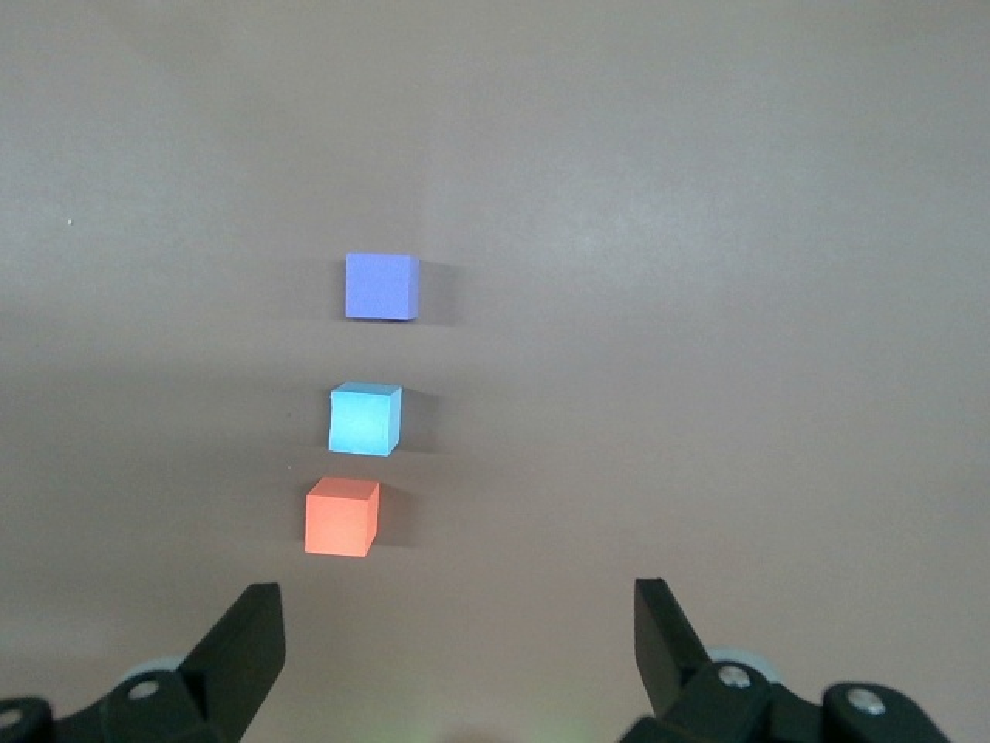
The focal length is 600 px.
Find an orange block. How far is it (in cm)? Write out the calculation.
Pixel: (342, 506)
Edges: (338, 555), (344, 479)
Size in pixels = √((344 - 338)² + (555 - 479)²) = 76 px
Actual size ≈ 7.7 cm
Depth = focal length × actual size / size in pixels = 600 × 7.7 / 76 = 60.8 cm
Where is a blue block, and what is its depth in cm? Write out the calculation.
Pixel: (382, 282)
Edges: (347, 287), (418, 287)
Size in pixels = 418 - 347 = 71 px
Actual size ≈ 6.6 cm
Depth = focal length × actual size / size in pixels = 600 × 6.6 / 71 = 55.8 cm
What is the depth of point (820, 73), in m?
0.577
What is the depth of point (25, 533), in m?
0.664
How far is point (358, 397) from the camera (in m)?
0.574
